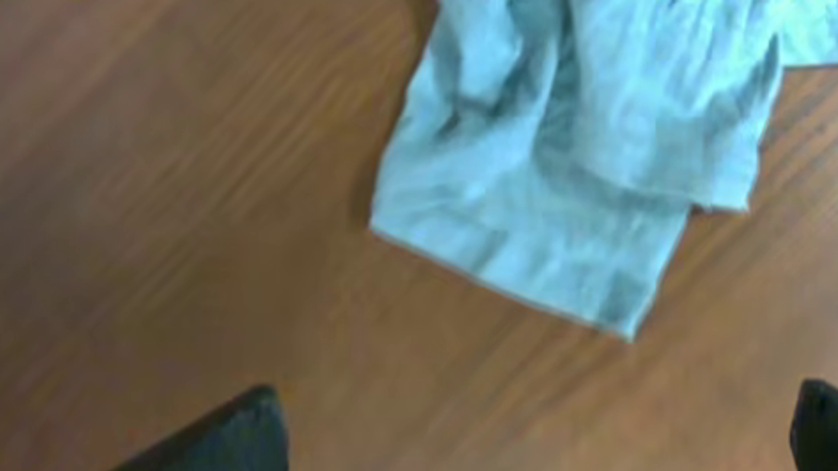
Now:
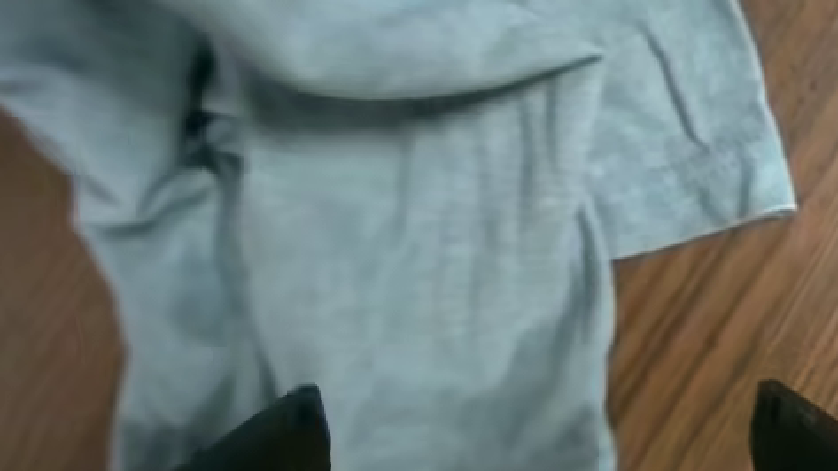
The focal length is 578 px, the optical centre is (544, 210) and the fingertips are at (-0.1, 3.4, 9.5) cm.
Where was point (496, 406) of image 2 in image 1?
[694, 125]
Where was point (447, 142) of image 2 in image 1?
out of view
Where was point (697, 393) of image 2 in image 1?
[804, 154]
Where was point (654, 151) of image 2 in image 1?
[819, 9]
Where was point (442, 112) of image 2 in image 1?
out of view
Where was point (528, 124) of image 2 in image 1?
out of view
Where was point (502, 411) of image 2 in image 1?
[701, 127]
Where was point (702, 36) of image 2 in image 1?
out of view
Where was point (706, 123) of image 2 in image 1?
out of view
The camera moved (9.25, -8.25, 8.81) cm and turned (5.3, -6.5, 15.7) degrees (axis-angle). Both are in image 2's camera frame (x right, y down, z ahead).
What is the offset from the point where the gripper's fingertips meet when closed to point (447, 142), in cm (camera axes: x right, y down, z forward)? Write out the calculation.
In image 1: out of view, so can't triangulate
Depth: about 16.4 cm
Right of the camera = (x - centre x) * depth / focal length = (447 - 544) * 16.4 / 578 = -2.8 cm
Down from the camera = (y - centre y) * depth / focal length = (142 - 210) * 16.4 / 578 = -1.9 cm
From the fingertips = (right, down, depth) - fingertips = (-2.8, -1.9, 16.4) - (-0.1, 3.4, 9.5) = (-2.7, -5.3, 6.9) cm
Between the fingers? no
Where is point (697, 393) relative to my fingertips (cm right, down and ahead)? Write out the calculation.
In image 1: (804, 154)
Lens distortion: small
With the camera's turn undone = (804, 154) rotated by (-5.3, 6.5, -15.7) degrees = (864, 125)
Shift in y = 125 - 393 = -268 px
Pixels from centre = 125 - 210 = -85 px
Depth = (focal length * move down - pixels from centre * move ahead) / shift = (578 * (-8.25) - (-85) * 8.81) / (-268) = (-4768.5 - (-748.85)) / (-268) = -4019.65 / (-268) = 15.0 cm
Right of the camera = (x - centre x) * depth / focal length = (697 - 544) * 15.0 / 578 = 4.0 cm
Down from the camera = (y - centre y) * depth / focal length = (393 - 210) * 15.0 / 578 = 4.7 cm
From the fingertips = (right, down, depth) - fingertips = (4.0, 4.7, 15.0) - (-0.1, 3.4, 9.5) = (4.1, 1.3, 5.5) cm
Between the fingers? no
